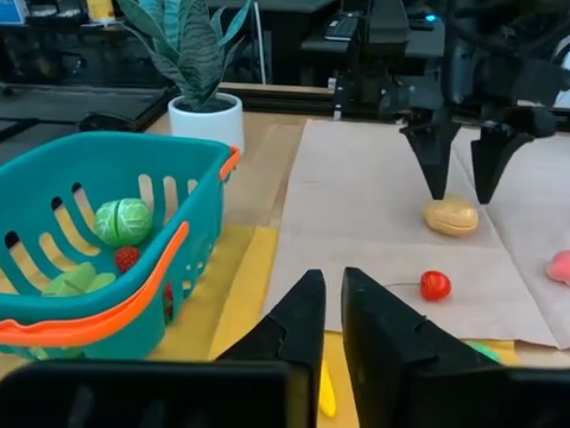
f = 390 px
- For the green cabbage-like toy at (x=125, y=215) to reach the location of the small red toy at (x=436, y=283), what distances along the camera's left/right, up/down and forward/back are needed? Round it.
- Right 11 inches, then down 2 inches, then back 1 inch.
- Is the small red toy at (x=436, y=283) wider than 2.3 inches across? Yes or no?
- No.
